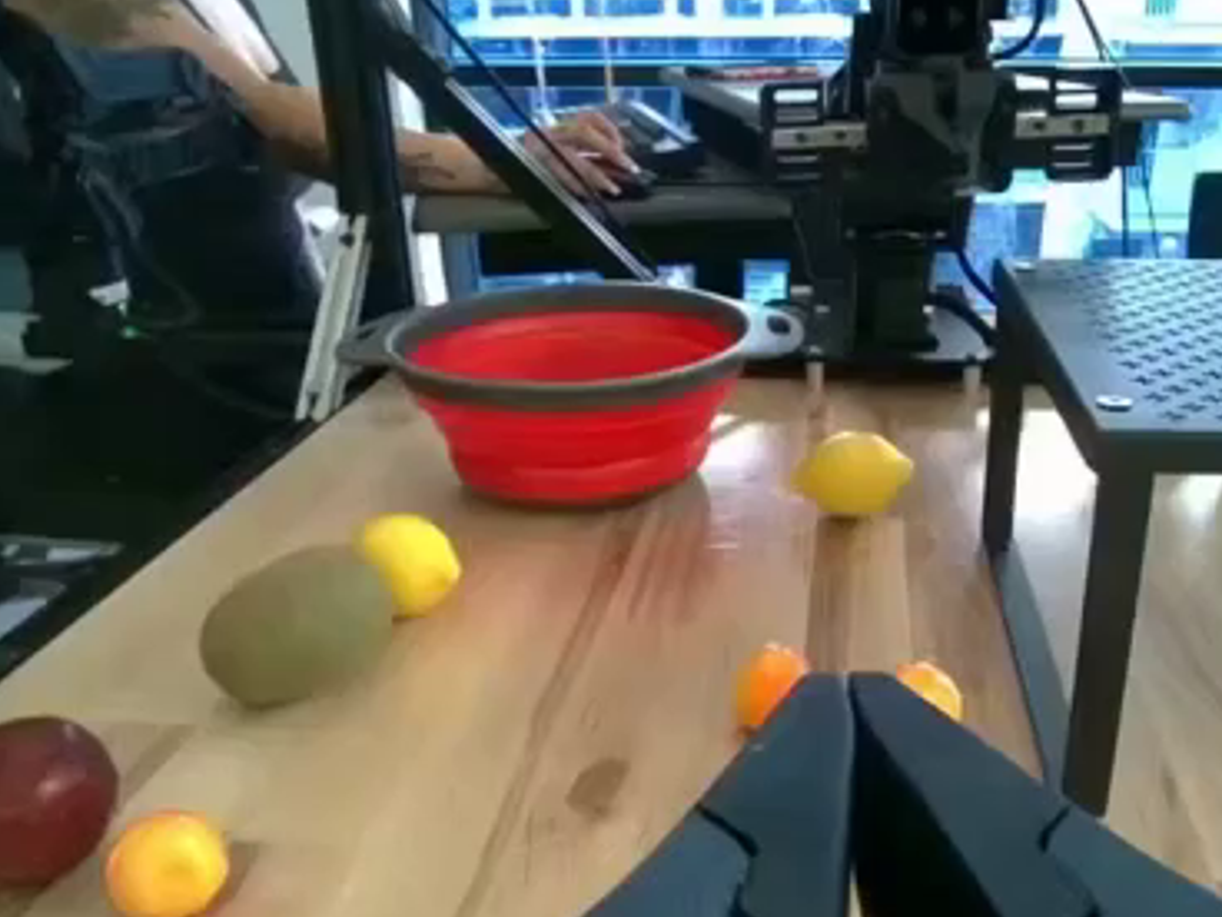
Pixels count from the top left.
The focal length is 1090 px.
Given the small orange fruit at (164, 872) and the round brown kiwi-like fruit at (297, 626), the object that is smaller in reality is the small orange fruit.
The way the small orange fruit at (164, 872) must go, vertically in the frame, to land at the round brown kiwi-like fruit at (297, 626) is up.
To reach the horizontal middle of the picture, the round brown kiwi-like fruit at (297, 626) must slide right.
